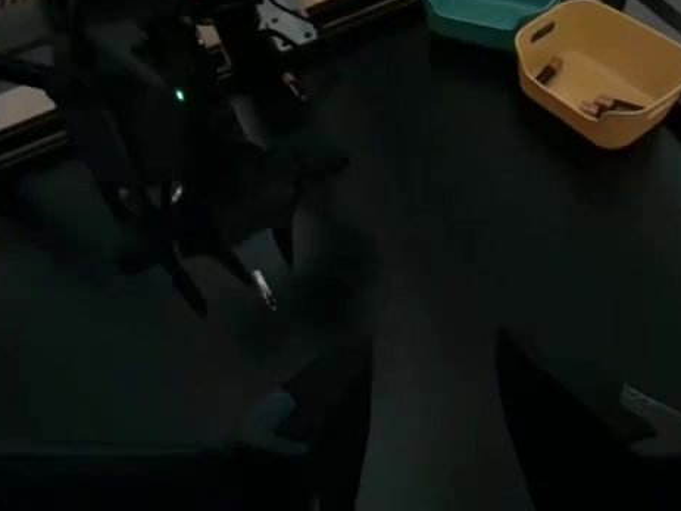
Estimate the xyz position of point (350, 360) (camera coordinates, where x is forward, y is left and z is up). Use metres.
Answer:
(0.086, -0.002, -0.019)

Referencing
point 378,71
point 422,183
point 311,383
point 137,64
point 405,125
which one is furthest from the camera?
point 378,71

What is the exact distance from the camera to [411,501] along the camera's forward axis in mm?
335

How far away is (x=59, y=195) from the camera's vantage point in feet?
1.912

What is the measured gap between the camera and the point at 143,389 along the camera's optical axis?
1.411ft

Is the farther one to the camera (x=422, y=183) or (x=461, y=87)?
(x=461, y=87)

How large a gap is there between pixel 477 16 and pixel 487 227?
0.302 metres

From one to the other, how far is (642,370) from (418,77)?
38.5cm

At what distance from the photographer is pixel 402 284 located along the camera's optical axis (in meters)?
0.420

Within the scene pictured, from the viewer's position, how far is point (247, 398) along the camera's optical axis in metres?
0.403

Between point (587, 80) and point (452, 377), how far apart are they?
349mm

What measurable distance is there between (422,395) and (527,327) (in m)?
0.101

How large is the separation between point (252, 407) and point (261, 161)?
0.202 m

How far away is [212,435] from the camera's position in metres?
0.395

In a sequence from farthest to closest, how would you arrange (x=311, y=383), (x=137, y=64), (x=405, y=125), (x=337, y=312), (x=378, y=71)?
(x=378, y=71), (x=405, y=125), (x=337, y=312), (x=137, y=64), (x=311, y=383)

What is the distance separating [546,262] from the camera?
398 millimetres

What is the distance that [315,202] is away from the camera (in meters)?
0.490

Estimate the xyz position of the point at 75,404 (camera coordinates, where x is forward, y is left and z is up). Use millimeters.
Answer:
(439, 231, -131)

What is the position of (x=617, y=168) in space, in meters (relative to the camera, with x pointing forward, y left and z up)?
(0.426, -0.262, 0.082)

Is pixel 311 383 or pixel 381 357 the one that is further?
pixel 381 357

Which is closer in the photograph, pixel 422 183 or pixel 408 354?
pixel 408 354

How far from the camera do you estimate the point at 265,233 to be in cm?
48.2

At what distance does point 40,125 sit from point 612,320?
68.6 centimetres
